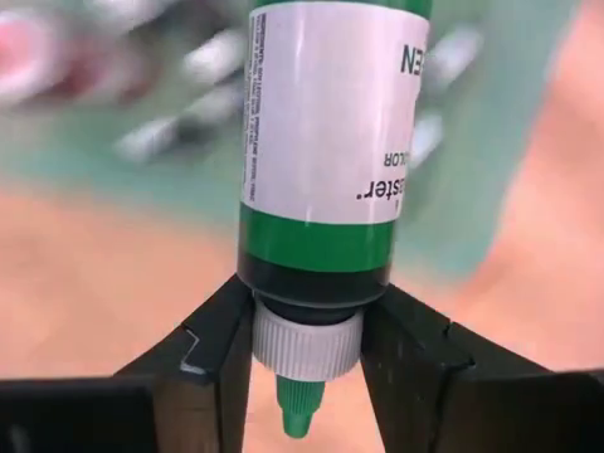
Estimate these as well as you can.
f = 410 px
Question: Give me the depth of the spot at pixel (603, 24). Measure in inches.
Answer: Roughly 8.2in from the viewpoint.

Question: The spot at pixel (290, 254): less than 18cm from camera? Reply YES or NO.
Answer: YES

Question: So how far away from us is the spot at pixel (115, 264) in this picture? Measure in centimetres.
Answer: Close to 25.8cm.

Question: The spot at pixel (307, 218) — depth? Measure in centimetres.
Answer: 7.8cm or so.

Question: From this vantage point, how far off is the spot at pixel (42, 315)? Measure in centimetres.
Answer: About 27.1cm from the camera.

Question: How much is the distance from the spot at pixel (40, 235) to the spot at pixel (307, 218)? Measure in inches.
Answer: That's roughly 9.7in.

